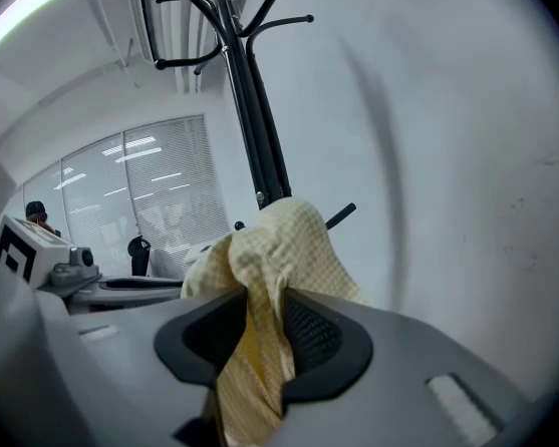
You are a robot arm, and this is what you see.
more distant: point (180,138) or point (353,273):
Point (180,138).
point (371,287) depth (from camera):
52.7 cm.
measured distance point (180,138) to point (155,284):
223.9 cm.
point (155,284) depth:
13.5 cm.
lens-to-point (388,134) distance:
32.0 cm.
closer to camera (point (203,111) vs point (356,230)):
Point (356,230).
